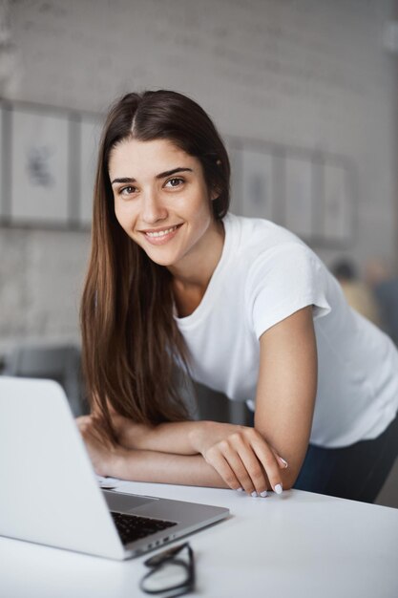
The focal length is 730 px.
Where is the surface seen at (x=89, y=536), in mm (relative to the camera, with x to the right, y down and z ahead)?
(-127, 273, 838)

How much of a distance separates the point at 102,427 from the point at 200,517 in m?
0.50

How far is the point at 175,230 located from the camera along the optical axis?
4.59 ft

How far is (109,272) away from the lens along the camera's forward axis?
1.45 m

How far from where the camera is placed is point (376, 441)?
5.53ft

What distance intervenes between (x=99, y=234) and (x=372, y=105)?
5.05m

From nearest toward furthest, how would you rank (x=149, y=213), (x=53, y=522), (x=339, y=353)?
1. (x=53, y=522)
2. (x=149, y=213)
3. (x=339, y=353)

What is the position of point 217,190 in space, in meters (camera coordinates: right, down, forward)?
(0.04, -0.22, 1.50)

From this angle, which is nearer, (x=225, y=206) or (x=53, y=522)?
(x=53, y=522)

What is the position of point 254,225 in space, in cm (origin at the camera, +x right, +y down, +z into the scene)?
(11, -15, 147)

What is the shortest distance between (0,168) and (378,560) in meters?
3.26

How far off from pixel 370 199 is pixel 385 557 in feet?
17.7

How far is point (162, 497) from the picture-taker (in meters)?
1.14

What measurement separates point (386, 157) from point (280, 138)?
4.52 feet

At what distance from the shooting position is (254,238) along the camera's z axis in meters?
1.43

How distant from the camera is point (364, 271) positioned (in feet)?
19.3

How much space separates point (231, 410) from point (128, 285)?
133 centimetres

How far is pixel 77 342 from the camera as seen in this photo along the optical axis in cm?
388

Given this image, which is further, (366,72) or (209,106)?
(366,72)

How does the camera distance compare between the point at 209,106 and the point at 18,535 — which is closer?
the point at 18,535

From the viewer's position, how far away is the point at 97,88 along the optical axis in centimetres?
413

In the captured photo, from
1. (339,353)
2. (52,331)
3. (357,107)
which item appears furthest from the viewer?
(357,107)

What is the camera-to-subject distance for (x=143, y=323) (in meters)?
1.52
